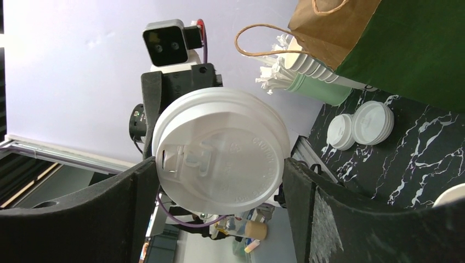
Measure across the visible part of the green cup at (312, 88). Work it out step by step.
Physical size ≈ 15.5 cm
Edge pixels: (292, 83), (346, 98)
Size in the image = √((346 − 292)² + (98 − 83)²) = 56 px
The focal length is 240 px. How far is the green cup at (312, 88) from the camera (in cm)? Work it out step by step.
Depth = focal length × physical size / size in the image = 240 × 15.5 / 56 = 66.4 cm
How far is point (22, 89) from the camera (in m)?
0.725
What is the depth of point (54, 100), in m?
0.743
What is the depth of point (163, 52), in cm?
25.8
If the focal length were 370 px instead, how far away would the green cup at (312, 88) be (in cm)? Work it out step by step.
Depth = focal length × physical size / size in the image = 370 × 15.5 / 56 = 102.4 cm
